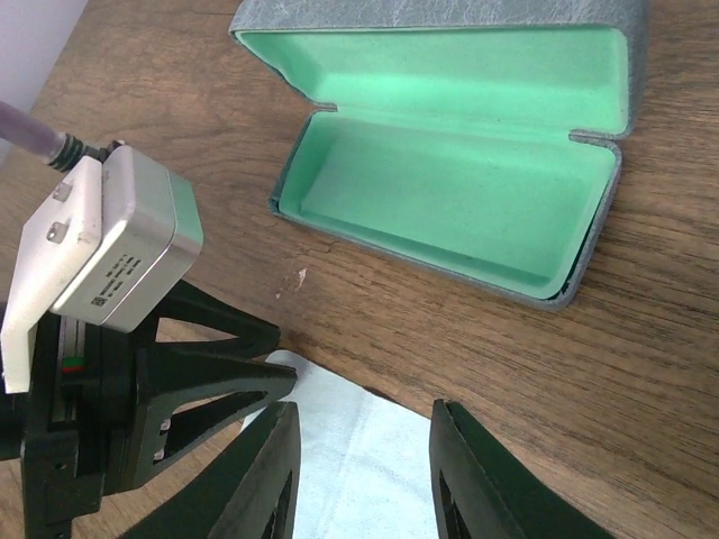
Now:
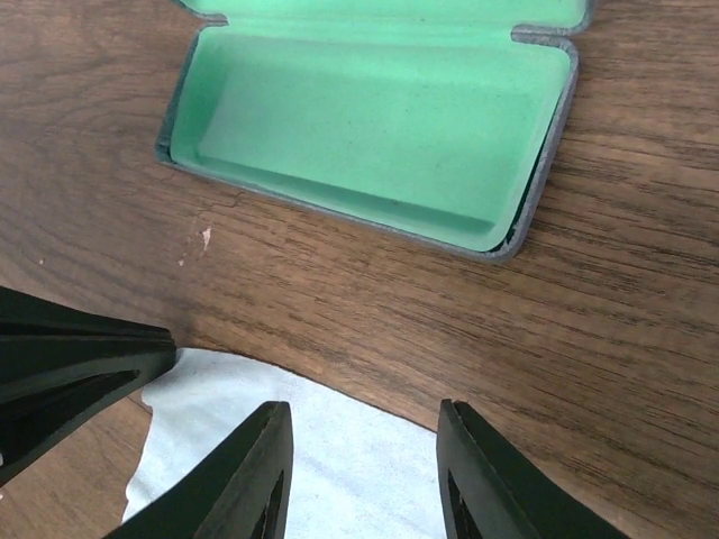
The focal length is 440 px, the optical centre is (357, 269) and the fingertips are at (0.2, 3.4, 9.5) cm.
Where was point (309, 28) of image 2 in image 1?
[405, 119]
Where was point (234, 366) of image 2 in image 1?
[320, 384]
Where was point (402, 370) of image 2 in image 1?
[468, 395]
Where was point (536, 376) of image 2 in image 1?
[583, 406]
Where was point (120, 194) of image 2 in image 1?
[228, 236]
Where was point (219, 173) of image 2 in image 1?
[319, 224]
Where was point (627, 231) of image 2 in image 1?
[662, 292]
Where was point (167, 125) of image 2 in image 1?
[280, 184]
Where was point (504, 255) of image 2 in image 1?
[559, 303]
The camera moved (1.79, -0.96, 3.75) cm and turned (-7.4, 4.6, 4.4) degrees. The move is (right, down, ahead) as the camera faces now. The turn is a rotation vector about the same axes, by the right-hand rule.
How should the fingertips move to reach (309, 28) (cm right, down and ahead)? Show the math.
Match in image 1: (405, 119)
Lens distortion: small
Without the rotation = (405, 119) rotated by (7.4, -4.6, -4.4) degrees = (357, 51)
Parallax in x = 357 - 309 = 48 px
Pixels from centre = 357 - 357 = 0 px
Depth = (focal length * move right - pixels from centre * move ahead) / parallax = (440 * 1.79 - 0 * 3.75) / 48 = (787.6 - 0) / 48 = 787.6 / 48 = 16.4 cm
Right of the camera = (x - centre x) * depth / focal length = (309 - 357) * 16.4 / 440 = -1.8 cm
Down from the camera = (y - centre y) * depth / focal length = (28 - 269) * 16.4 / 440 = -9.0 cm
From the fingertips = (right, down, depth) - fingertips = (-1.8, -9.0, 16.4) - (0.2, 3.4, 9.5) = (-2.0, -12.4, 6.9) cm
Between the fingers? no
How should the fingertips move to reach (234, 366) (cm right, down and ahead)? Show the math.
Match in image 1: (320, 384)
Lens distortion: small
Without the rotation = (320, 384) rotated by (7.4, -4.6, -4.4) degrees = (292, 330)
Parallax in x = 292 - 234 = 58 px
Pixels from centre = 292 - 357 = -65 px
Depth = (focal length * move right - pixels from centre * move ahead) / parallax = (440 * 1.79 - (-65) * 3.75) / 58 = (787.6 - (-243.75)) / 58 = 1031.35 / 58 = 17.8 cm
Right of the camera = (x - centre x) * depth / focal length = (234 - 357) * 17.8 / 440 = -5.0 cm
Down from the camera = (y - centre y) * depth / focal length = (366 - 269) * 17.8 / 440 = 3.9 cm
From the fingertips = (right, down, depth) - fingertips = (-5.0, 3.9, 17.8) - (0.2, 3.4, 9.5) = (-5.2, 0.5, 8.3) cm
Between the fingers? no
